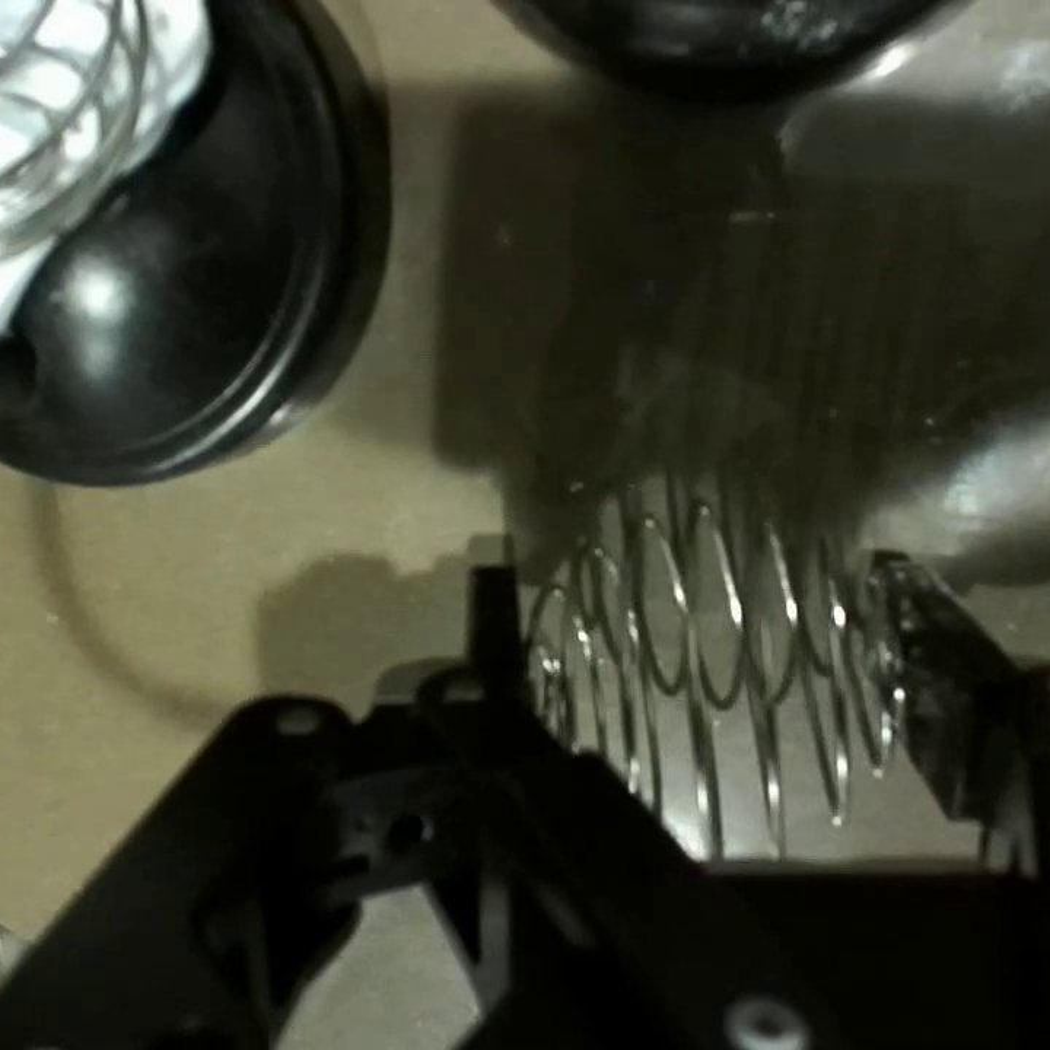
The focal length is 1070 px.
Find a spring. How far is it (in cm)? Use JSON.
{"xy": [706, 617], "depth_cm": 18.1}
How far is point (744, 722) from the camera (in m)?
0.18
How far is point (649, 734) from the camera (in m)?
0.19
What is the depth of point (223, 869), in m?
0.09
